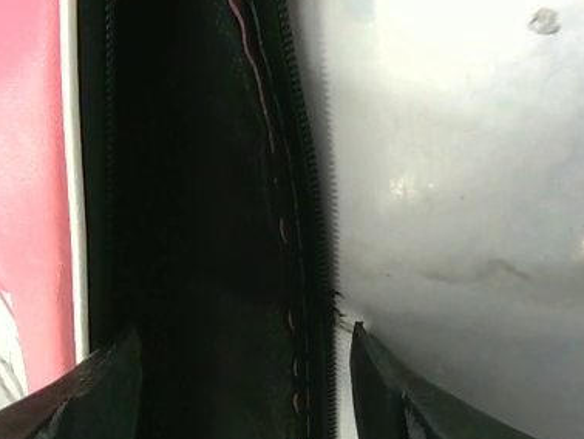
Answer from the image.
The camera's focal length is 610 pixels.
For the spot at pixel <340, 351> and the spot at pixel <397, 402>, whose distance to the camera is larger? Answer: the spot at pixel <340, 351>
The spot at pixel <487, 385> and the spot at pixel <130, 85>: which one is nearer to the camera? Answer: Closer: the spot at pixel <487, 385>
How far is the spot at pixel <434, 67> from where the picture was taken (mm)? Answer: Depth: 117 millimeters.
Camera distance of the spot at pixel <509, 71> (mm)? Answer: Maybe 108 millimeters.
